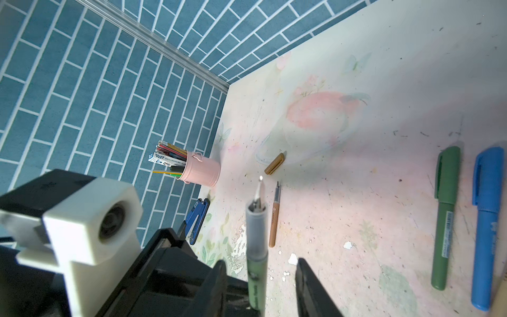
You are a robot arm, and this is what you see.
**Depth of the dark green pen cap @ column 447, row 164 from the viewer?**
7.6 inches

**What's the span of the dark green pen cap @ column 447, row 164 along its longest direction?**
2.3 inches

